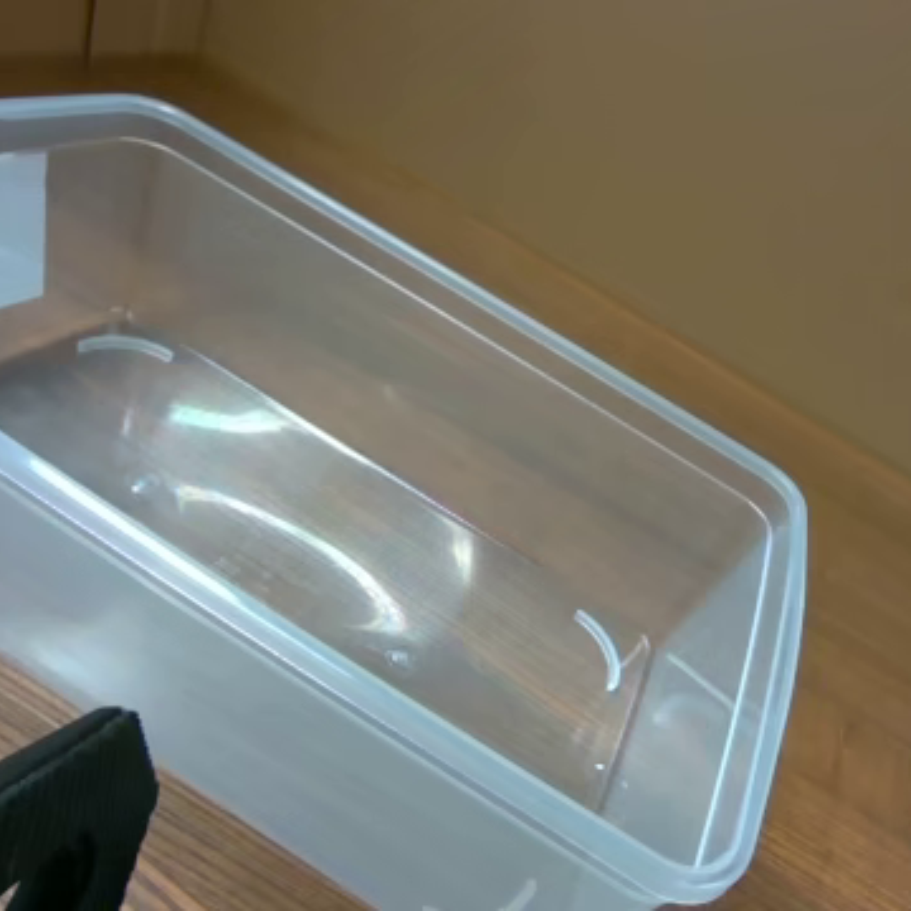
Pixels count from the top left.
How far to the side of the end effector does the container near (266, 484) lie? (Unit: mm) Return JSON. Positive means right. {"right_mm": -115}
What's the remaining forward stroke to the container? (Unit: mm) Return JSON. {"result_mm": 229}
